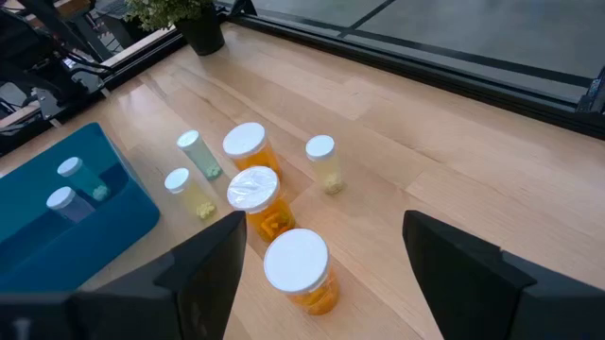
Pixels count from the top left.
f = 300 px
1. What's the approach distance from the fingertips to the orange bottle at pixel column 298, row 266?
about 3.1 inches
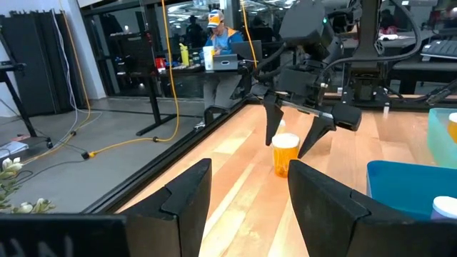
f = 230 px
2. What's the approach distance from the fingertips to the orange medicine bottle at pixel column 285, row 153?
about 9.9 inches
